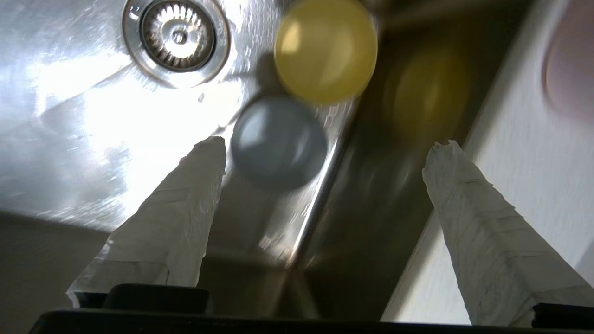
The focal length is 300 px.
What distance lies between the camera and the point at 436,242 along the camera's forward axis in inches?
9.55

